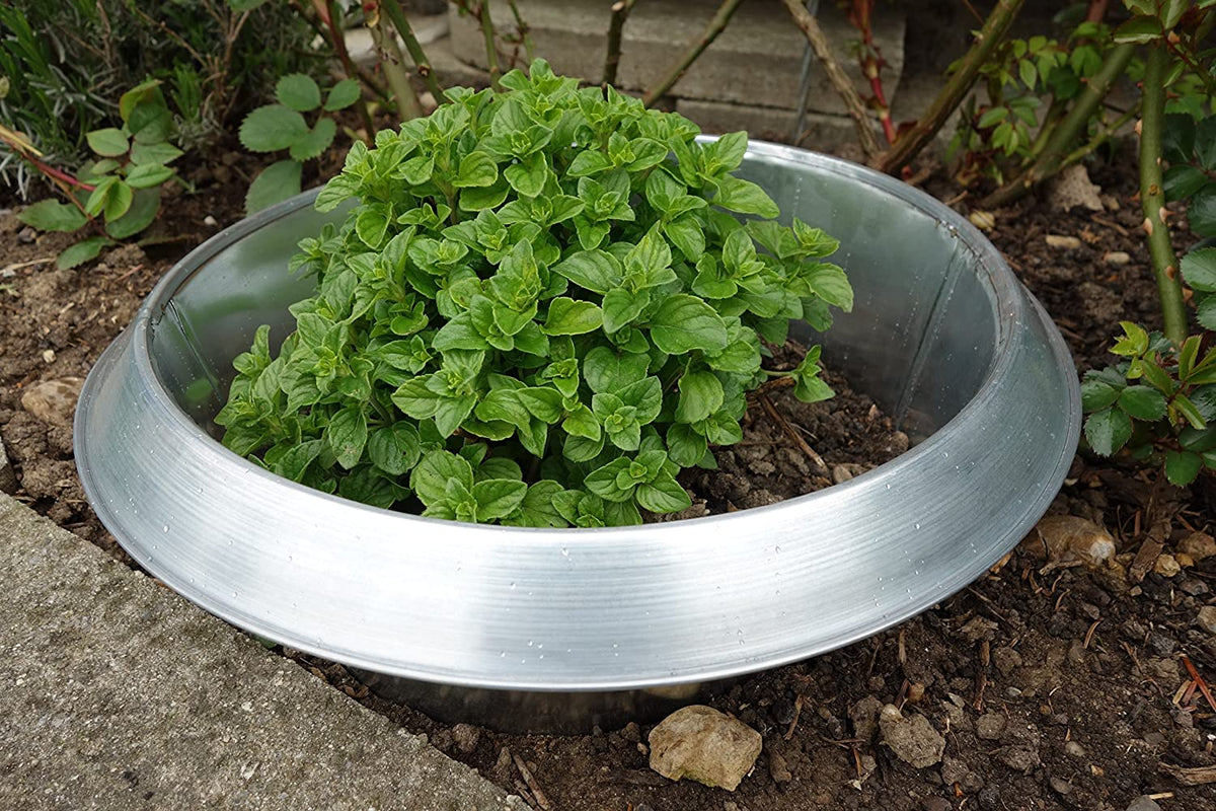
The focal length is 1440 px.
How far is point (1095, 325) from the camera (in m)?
0.823
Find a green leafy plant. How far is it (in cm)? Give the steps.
Location: (533, 312)
Opposite edges: (221, 410), (834, 239)
Apparent size = √((834 − 221)² + (410 − 239)²) = 636 px
True size ≈ 25.2 cm
Depth = focal length × true size ÷ apparent size = 1440 × 25.2 ÷ 636 = 57.1 cm
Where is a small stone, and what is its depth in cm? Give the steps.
Location: (704, 747)
Opposite edges: (649, 739), (759, 754)
Apparent size = √((759 − 649)² + (754 − 739)²) = 111 px
True size ≈ 4.5 cm
Depth = focal length × true size ÷ apparent size = 1440 × 4.5 ÷ 111 = 58.4 cm
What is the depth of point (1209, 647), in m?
0.655
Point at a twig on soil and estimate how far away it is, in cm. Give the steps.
Location: (792, 435)
Opposite edges: (760, 395), (826, 473)
Apparent size = √((826 − 760)² + (473 − 395)²) = 102 px
True size ≈ 5.0 cm
Depth = focal length × true size ÷ apparent size = 1440 × 5.0 ÷ 102 = 70.6 cm
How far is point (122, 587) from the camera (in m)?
0.649
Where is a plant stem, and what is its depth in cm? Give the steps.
Location: (1156, 196)
Opposite edges: (1151, 48), (1175, 345)
Apparent size = √((1175 − 1151)² + (345 − 48)²) = 298 px
True size ≈ 14.3 cm
Depth = focal length × true size ÷ apparent size = 1440 × 14.3 ÷ 298 = 69.1 cm
